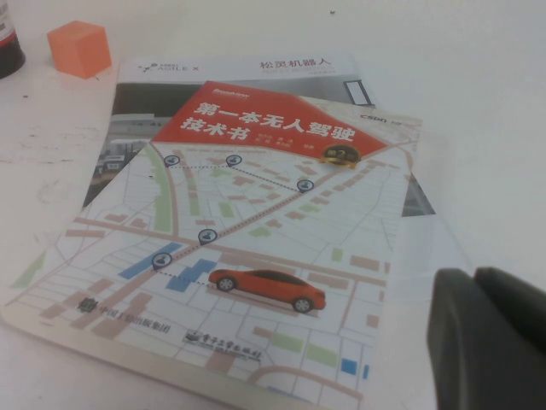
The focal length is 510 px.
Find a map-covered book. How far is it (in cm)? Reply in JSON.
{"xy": [223, 272], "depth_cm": 26.0}
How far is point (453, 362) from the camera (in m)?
0.100
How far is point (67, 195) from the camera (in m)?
0.323
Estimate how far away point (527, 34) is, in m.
0.518
